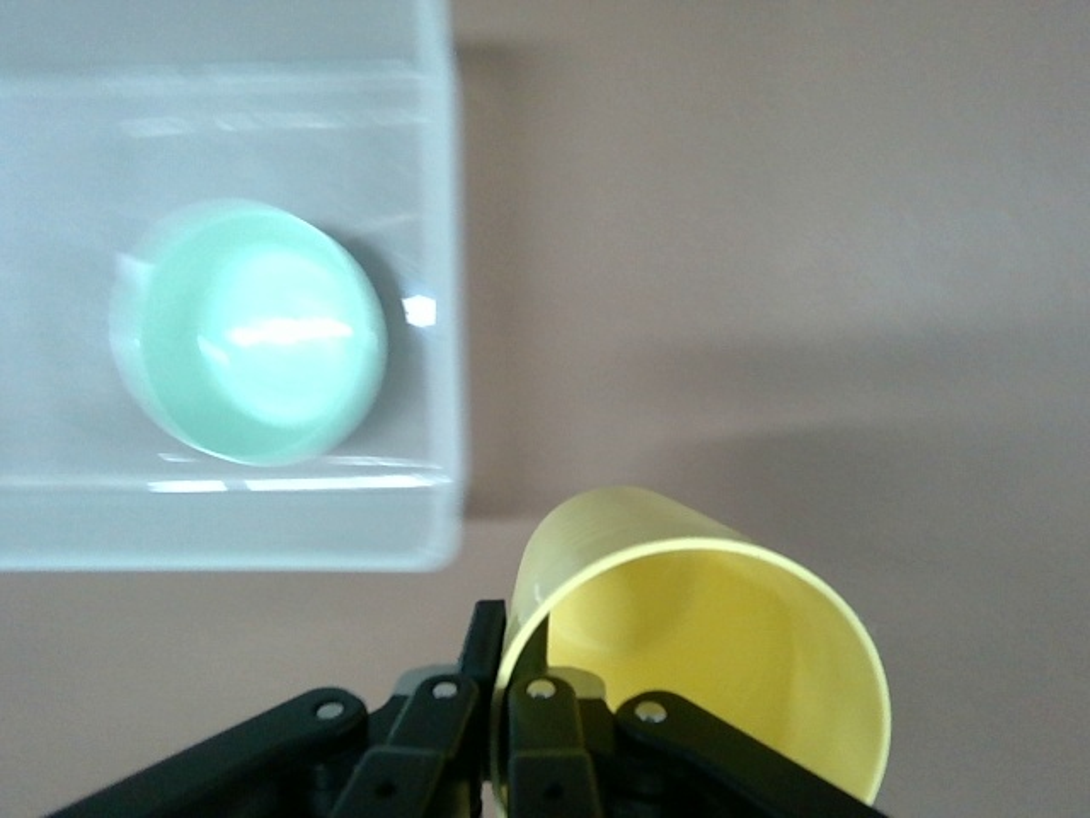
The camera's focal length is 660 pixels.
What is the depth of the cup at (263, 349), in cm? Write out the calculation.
True span ≈ 14.8 cm
Endpoints: (149, 235), (347, 433)
Span in pixels = √((347 − 149)² + (433 − 235)²) = 280 px
Depth = focal length × true span / span in pixels = 660 × 14.8 / 280 = 34.9 cm
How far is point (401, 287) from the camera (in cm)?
34.7
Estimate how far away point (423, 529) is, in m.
0.356
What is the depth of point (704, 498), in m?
0.359
